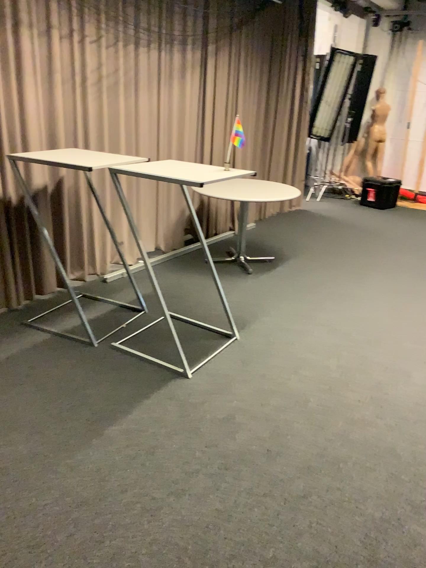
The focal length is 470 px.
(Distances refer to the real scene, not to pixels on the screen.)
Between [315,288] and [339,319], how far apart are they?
588mm

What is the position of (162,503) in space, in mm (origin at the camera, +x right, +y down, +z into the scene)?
(-193, 870, 1817)

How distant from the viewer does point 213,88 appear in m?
4.66

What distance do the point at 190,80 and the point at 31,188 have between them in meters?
2.00

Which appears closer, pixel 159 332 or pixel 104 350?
pixel 104 350

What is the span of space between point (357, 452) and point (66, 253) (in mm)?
2529

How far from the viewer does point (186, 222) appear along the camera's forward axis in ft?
15.9

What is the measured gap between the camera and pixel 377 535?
69.0 inches

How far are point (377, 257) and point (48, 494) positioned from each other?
406 centimetres

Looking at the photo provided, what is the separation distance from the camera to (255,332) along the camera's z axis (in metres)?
3.22

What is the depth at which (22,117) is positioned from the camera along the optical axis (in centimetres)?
306

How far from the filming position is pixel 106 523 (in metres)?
1.72

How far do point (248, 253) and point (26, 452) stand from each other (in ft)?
10.4

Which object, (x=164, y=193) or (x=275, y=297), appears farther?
(x=164, y=193)

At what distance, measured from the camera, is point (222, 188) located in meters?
2.79

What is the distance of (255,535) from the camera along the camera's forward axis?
1724 millimetres

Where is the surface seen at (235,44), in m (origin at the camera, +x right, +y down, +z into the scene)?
(0.23, -2.35, 4.76)

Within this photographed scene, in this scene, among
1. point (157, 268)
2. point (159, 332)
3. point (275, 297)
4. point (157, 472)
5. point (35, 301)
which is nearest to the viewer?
point (157, 472)

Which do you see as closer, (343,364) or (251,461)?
(251,461)

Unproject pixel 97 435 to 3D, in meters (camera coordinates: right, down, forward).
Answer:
(-0.52, 0.72, 2.16)

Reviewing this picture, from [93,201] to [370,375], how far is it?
95.5 inches

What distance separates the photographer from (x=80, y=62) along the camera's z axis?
10.9 ft

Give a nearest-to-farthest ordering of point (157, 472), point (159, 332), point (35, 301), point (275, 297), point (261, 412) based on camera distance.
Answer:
point (157, 472)
point (261, 412)
point (159, 332)
point (35, 301)
point (275, 297)
